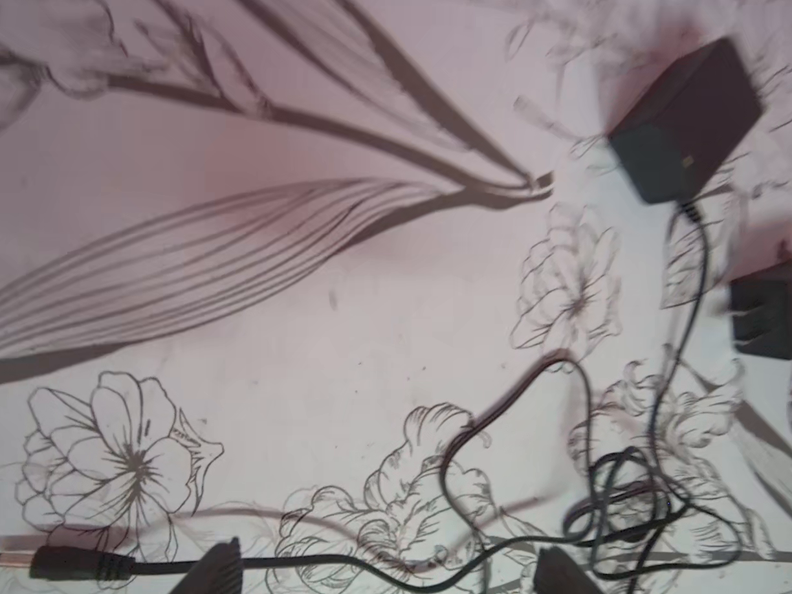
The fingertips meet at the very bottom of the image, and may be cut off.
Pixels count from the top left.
side-to-side offset of the barrel plug at pixel <59, 562> from fingertips
Give it in meters. No need to be exact. Count right as positive.

-0.10

side-to-side offset of the thin black lead at pixel <328, 559> from fingertips
Give it in meters. No need to be exact. Use signs: + is right.

-0.02

If the gripper moves 0.06m in the direction it points, is it still short of the barrel plug at pixel <59, 562>, or not?

nope

How far must the jaws travel forward to reach the level of the thin black lead at pixel <328, 559>? Give it in meters. No need to be exact.

0.04

